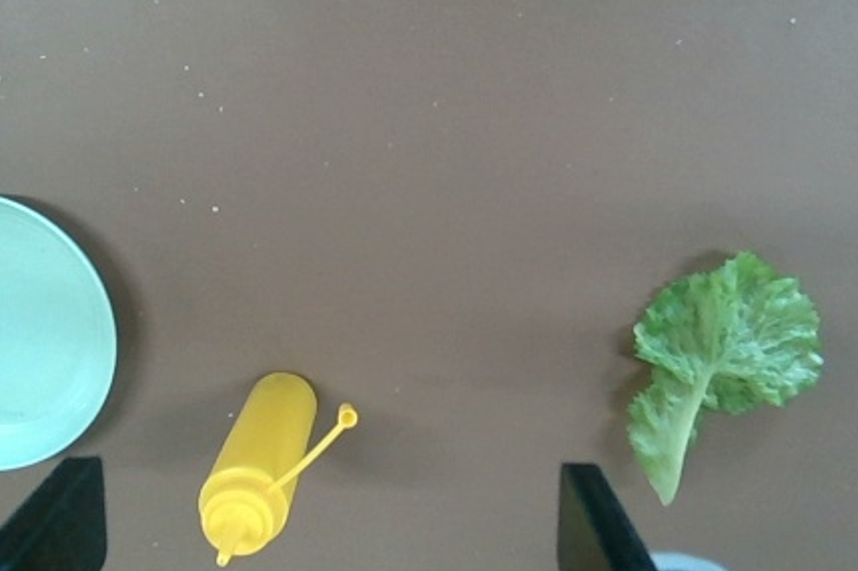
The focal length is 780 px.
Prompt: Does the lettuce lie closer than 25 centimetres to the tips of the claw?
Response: no

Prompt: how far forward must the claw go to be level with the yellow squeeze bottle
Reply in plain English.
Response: Approximately 22.3 centimetres.

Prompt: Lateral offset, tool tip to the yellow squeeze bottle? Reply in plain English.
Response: For the yellow squeeze bottle: 6.2 centimetres left.

